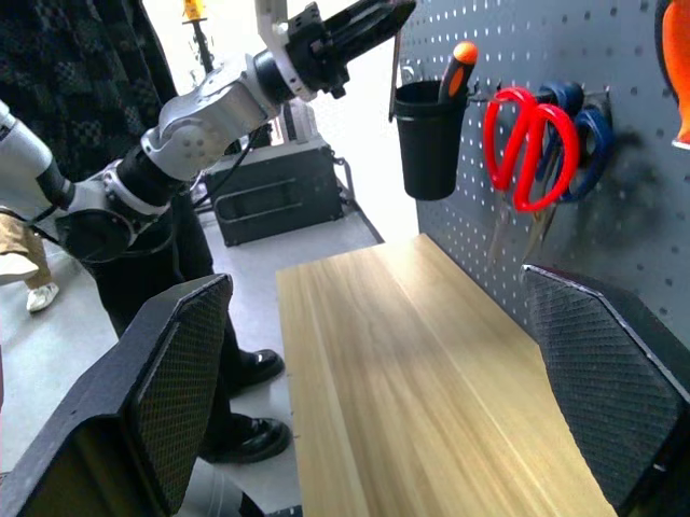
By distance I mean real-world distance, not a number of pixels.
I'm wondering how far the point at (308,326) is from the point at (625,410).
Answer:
Approx. 21.1 inches.
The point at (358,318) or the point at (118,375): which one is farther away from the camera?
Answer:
The point at (358,318).
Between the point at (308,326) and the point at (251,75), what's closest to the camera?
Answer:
The point at (251,75).
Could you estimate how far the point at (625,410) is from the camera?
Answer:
Approx. 2.7 inches.
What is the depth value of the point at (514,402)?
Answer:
Approx. 16.2 inches.
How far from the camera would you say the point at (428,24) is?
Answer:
Approx. 22.4 inches.
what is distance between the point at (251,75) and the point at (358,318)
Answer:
Approx. 13.6 inches.
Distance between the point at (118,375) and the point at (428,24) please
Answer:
Approx. 24.6 inches.
